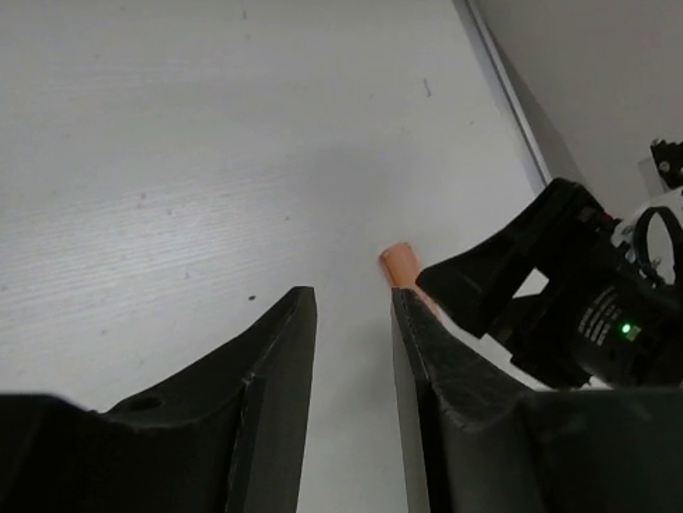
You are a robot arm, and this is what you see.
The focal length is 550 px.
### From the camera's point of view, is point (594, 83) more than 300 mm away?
Yes

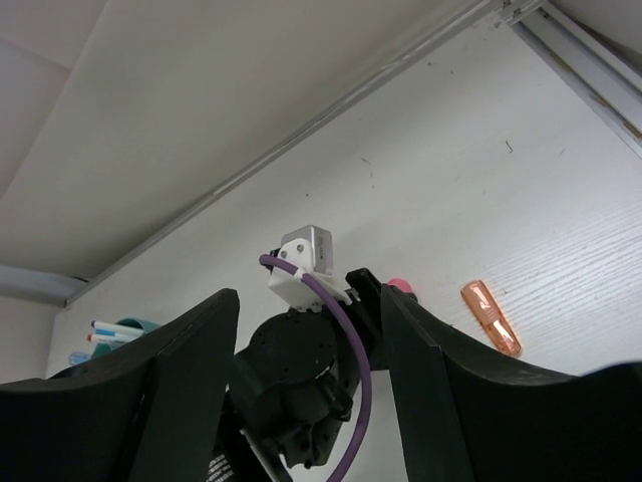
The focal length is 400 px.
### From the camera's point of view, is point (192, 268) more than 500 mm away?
Yes

